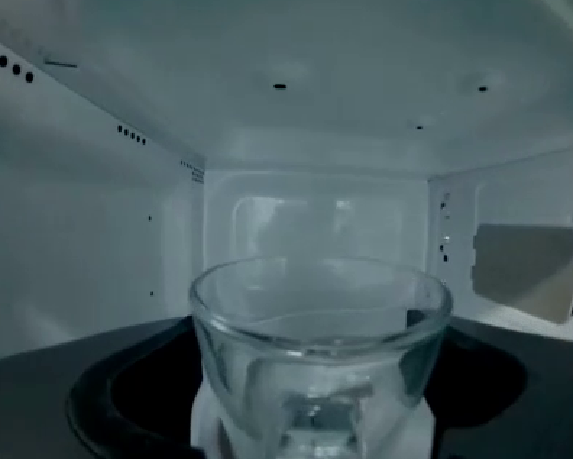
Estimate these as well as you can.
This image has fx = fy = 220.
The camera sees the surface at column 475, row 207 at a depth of 17.6cm.
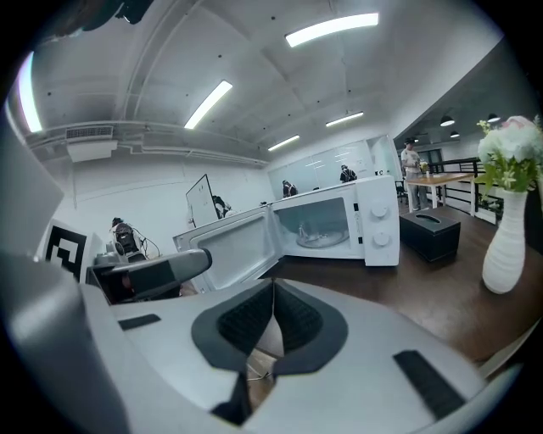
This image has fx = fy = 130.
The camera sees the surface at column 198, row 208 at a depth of 231.7cm.
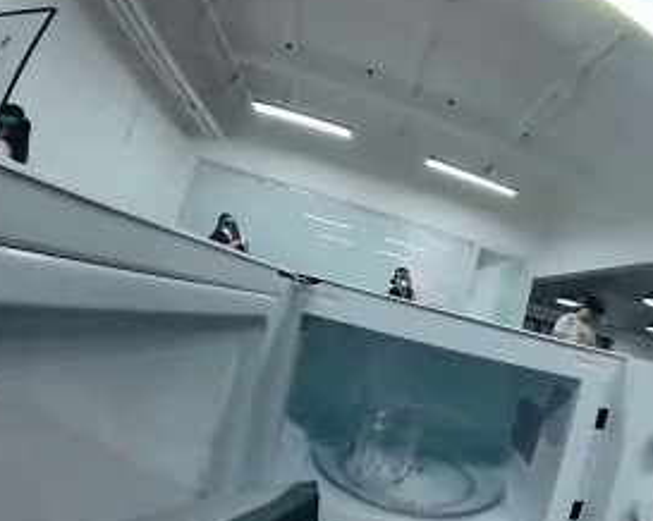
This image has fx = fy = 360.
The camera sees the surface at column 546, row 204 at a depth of 504.7cm.
